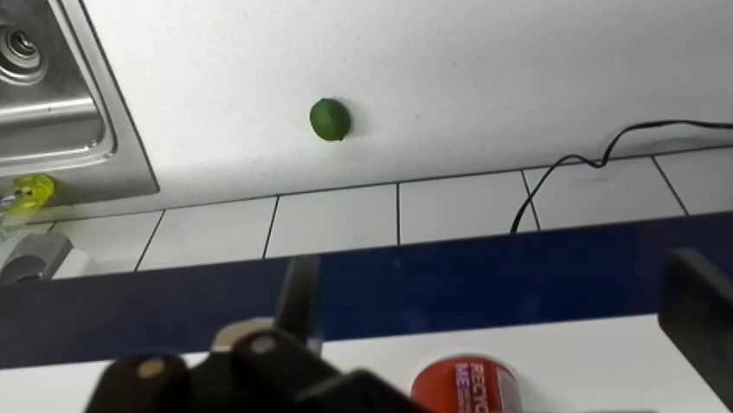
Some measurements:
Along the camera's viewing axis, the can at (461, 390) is 12 inches out.
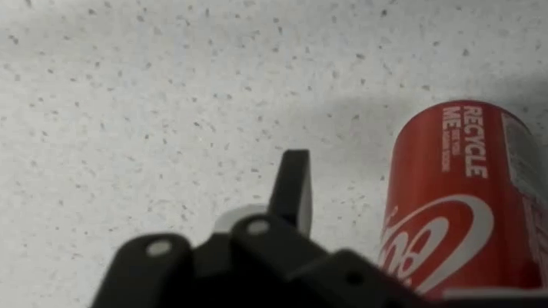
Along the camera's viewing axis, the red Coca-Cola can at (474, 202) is 6 inches out.
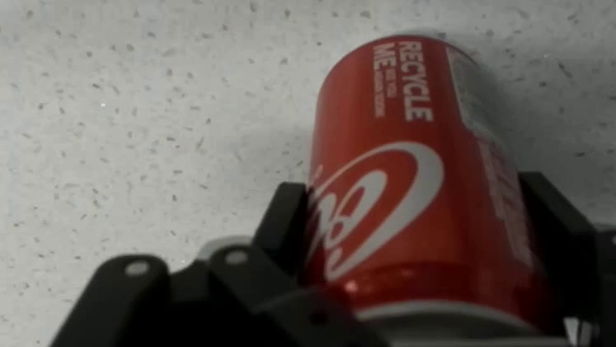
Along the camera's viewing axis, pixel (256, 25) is 8 inches out.
